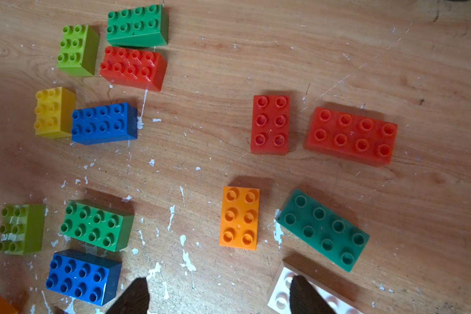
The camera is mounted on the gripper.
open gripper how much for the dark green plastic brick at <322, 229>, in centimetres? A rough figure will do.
3 cm wide.
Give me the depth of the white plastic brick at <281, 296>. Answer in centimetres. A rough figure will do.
17 cm, roughly.
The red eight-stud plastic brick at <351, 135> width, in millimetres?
35 mm, roughly.
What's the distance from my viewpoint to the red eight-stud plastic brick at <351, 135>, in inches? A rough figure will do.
It's 7 in away.
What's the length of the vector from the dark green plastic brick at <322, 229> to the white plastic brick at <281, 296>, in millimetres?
About 58 mm, straight-line.
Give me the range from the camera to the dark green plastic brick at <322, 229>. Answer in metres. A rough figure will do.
I'd estimate 0.17 m.
